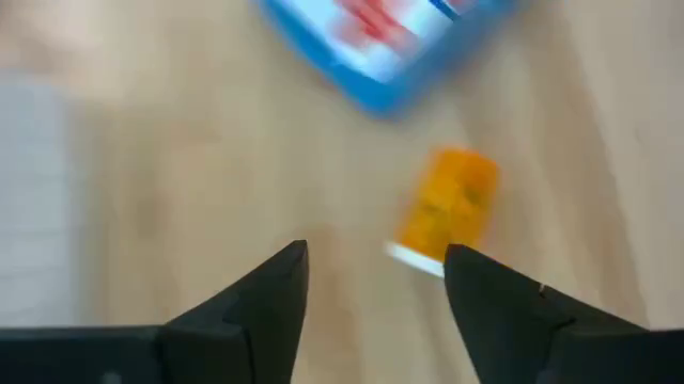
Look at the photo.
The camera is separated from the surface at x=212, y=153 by 276 millimetres.
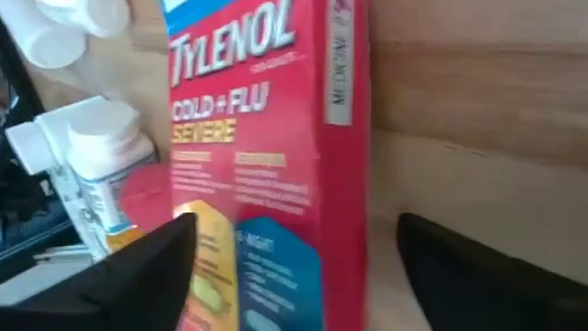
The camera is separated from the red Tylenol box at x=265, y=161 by 89 millimetres.
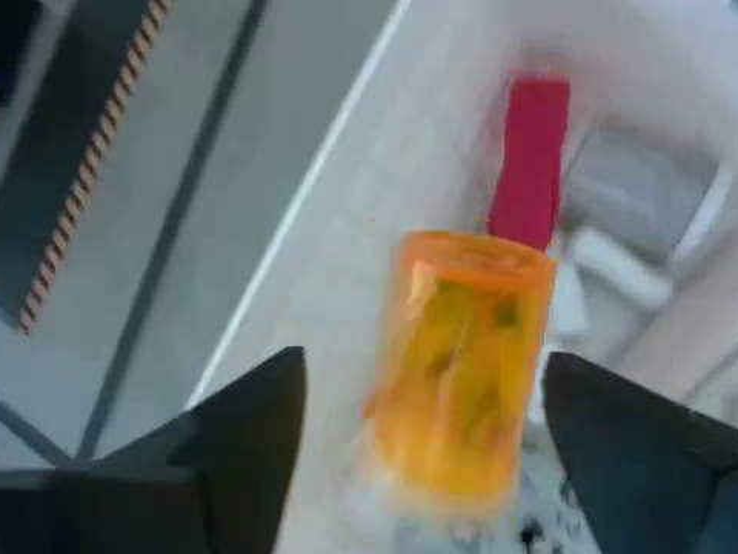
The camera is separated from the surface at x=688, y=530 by 62 millimetres.
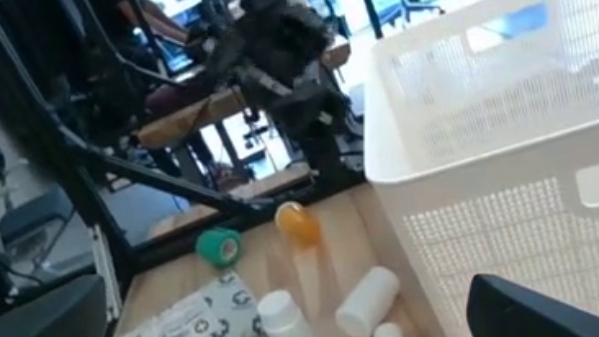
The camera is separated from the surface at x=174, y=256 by 841 millimetres.
